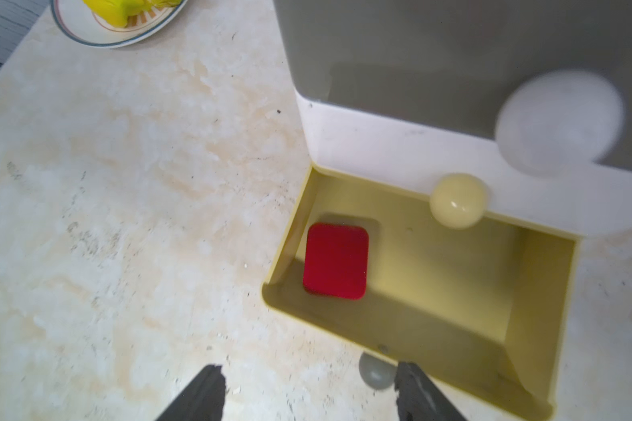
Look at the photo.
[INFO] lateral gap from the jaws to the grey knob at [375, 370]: Right by 4.6 centimeters.
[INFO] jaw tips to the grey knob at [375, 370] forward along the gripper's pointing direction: 6.6 centimeters.
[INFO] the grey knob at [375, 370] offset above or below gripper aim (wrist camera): Down by 9.7 centimeters.
